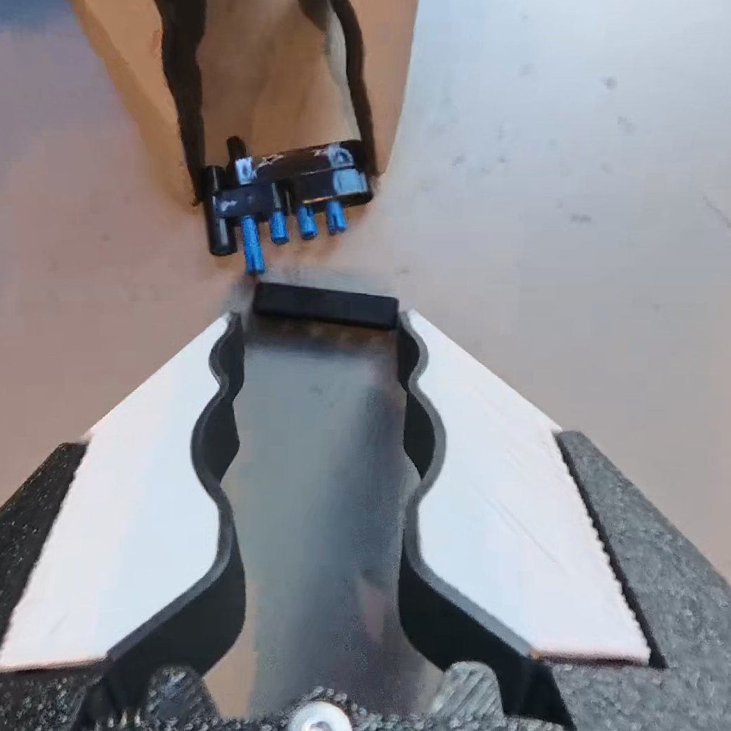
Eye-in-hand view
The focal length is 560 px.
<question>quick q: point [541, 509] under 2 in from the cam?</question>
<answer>No.</answer>
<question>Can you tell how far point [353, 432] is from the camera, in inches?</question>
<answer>5.9 in or so.</answer>
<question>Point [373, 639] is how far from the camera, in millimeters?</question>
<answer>About 140 mm from the camera.</answer>
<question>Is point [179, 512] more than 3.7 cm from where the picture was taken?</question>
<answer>Yes.</answer>
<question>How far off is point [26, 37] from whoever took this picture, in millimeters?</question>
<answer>Around 167 mm.</answer>
